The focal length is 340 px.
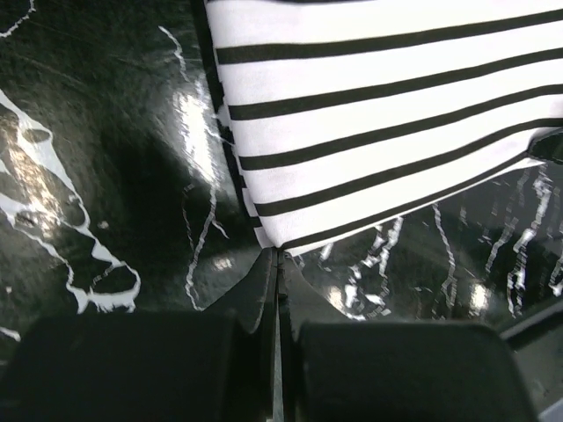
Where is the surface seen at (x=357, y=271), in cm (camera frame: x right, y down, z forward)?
(4.3, 3.3, 19.6)

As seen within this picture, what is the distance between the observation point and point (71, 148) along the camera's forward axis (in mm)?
119

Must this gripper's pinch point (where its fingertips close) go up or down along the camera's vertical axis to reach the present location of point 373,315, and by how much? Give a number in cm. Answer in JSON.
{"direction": "down", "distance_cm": 4.4}

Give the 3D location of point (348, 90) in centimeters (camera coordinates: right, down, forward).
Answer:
(2.7, -5.1, 14.3)

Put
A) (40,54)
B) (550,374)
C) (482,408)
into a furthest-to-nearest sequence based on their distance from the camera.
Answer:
(550,374)
(40,54)
(482,408)

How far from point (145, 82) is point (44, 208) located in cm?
5.8

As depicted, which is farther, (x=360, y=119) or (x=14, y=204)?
(x=360, y=119)

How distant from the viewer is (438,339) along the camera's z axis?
1.31 inches

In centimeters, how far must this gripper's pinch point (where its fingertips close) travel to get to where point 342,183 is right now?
4.6

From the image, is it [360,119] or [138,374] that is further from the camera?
[360,119]

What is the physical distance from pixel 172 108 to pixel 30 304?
0.303 ft

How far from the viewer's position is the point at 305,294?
0.302ft

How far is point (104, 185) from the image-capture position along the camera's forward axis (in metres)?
0.13

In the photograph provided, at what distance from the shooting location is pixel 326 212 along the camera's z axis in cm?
16.3

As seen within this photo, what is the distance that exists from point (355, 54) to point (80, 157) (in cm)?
11.2

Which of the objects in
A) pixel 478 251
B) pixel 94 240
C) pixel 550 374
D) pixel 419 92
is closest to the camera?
pixel 94 240

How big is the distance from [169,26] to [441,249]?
0.20m

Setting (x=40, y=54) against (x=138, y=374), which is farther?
(x=40, y=54)

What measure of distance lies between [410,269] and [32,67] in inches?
8.21

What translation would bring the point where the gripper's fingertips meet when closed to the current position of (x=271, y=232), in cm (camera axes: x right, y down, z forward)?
(-0.3, -1.1, 0.6)

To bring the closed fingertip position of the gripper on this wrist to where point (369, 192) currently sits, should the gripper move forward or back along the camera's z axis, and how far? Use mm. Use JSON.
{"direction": "forward", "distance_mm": 19}

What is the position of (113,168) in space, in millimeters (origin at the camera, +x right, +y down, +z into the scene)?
(-63, -17, 126)

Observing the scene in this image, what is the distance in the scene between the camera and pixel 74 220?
12.6 cm

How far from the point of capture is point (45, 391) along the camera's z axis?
30 millimetres

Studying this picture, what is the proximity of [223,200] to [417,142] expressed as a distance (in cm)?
9.8

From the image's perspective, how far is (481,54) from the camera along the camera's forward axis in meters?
0.17

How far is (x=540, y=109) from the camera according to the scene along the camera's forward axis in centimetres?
19.6
